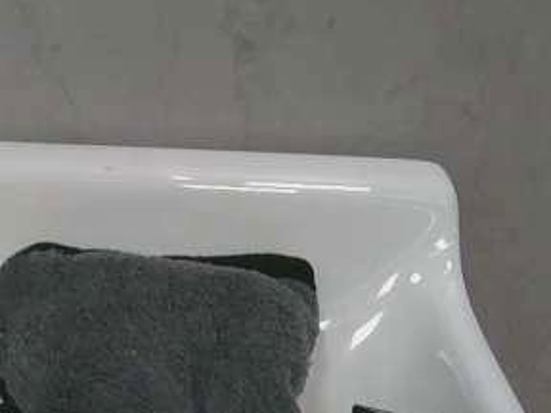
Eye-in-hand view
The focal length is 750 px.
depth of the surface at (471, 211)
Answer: 31.9 cm
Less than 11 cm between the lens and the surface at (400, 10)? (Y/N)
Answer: N
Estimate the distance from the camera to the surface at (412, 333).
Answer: 25.9 cm
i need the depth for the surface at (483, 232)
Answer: 32.6 cm
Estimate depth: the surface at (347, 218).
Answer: 27.3 cm
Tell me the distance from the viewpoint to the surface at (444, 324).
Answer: 25.7 cm
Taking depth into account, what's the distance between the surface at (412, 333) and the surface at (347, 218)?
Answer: 4.6 cm
